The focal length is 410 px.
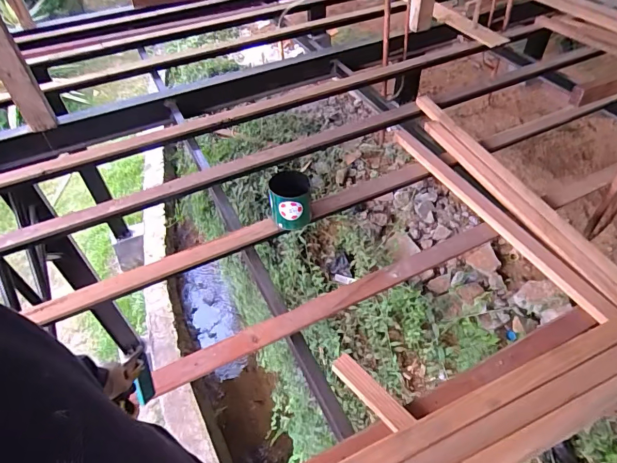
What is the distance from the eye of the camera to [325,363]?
9.012 feet

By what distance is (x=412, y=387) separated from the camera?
249.4cm

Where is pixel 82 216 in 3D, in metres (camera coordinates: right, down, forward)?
(-1.170, -0.079, 2.119)

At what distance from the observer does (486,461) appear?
1145mm

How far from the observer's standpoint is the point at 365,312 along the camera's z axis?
108.89 inches

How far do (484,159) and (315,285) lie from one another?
4.626 feet

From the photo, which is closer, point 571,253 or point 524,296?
point 571,253

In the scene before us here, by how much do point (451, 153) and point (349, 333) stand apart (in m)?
1.32

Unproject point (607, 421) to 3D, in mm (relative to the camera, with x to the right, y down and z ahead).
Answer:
(1602, 1017, 2190)

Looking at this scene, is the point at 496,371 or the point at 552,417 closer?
the point at 552,417

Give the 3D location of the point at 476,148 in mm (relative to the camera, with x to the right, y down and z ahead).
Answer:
(914, -450, 2222)

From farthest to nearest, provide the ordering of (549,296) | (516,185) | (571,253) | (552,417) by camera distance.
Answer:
(549,296) → (516,185) → (571,253) → (552,417)

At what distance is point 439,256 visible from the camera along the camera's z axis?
181.8 centimetres

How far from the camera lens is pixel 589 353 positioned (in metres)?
1.37

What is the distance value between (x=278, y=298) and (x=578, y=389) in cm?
113.1

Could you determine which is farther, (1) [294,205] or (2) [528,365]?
(1) [294,205]

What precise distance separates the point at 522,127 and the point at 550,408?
5.651ft

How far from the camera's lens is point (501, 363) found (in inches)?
56.55

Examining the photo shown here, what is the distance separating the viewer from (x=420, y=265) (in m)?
1.76

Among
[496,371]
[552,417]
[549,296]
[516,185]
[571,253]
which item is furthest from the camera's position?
[549,296]

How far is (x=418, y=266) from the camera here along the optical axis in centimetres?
175.6

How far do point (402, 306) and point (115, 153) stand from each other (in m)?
2.11

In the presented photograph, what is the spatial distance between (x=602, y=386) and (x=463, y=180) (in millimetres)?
1148
